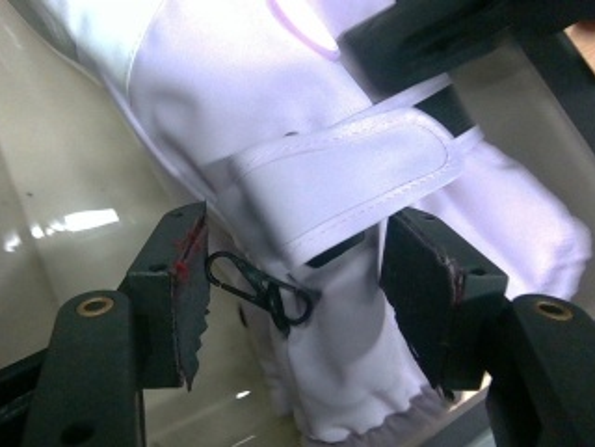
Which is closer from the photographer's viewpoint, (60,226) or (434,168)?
(434,168)

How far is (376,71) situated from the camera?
132 mm

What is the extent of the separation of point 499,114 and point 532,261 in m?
0.063

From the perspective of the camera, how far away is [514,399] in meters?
0.065

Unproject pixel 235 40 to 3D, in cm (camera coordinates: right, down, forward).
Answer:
(-1.7, -5.1, 11.0)

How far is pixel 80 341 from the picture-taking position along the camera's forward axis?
0.060 metres

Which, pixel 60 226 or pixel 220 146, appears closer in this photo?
pixel 220 146

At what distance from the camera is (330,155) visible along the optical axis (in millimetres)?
101

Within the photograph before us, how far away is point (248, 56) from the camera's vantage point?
11.0cm

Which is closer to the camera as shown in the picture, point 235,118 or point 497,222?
point 235,118

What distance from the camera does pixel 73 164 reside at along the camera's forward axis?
16.7 centimetres

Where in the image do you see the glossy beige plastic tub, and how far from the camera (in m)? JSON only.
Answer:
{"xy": [32, 224], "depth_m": 0.154}

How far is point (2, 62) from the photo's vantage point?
0.559 ft

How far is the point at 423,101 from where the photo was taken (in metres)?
0.133

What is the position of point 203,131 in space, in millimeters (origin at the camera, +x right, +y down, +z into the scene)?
(-26, -25, 109)

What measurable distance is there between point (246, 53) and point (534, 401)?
99 mm

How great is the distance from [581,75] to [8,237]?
211 mm
